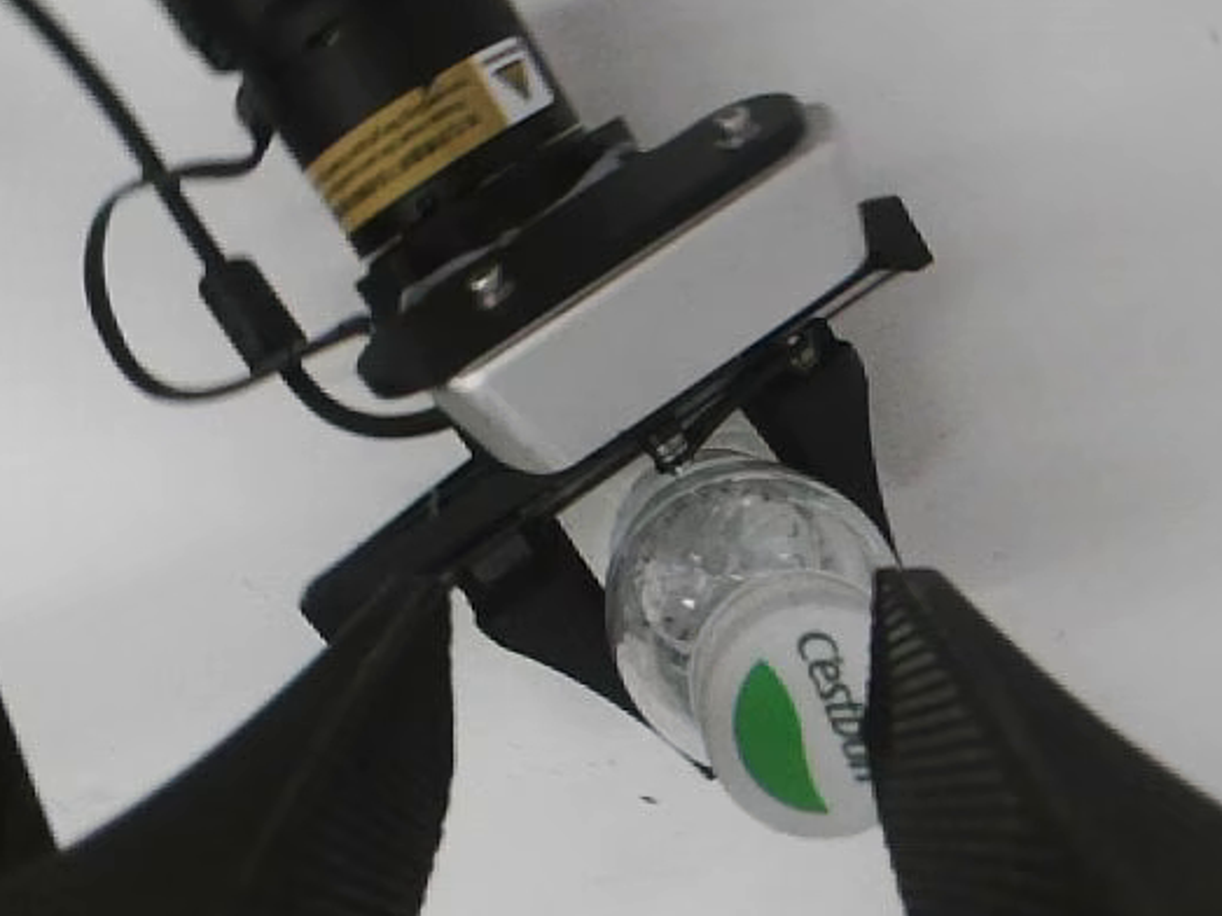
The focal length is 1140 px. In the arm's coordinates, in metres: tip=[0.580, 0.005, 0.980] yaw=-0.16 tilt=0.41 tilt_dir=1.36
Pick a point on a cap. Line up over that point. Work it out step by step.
Cap: pixel (797, 723)
Going straight down, the gripper lands at: (650, 544)
Gap right in the picture ~ 0.018 m
Gap up in the picture ~ -0.014 m
Picture right, in the arm's axes = (cos(yaw), sin(yaw)) = (cos(-0.16), sin(-0.16)) = (0.987, -0.159)
Picture up, in the arm's axes = (-sin(yaw), cos(yaw)) = (0.159, 0.987)
Move = gap right * picture right + gap up * picture up = 0.018 * (0.987, -0.159) + (-0.014) * (0.159, 0.987) = (0.016, -0.017) m
Target = tip + move = (0.580, 0.005) + (0.016, -0.017) = (0.596, -0.012) m
Distance to move = sqrt(0.016**2 + (-0.017)**2) = 0.023 m
Lined up already (within 0.02 m)? 0.023 >= 0.02, so no
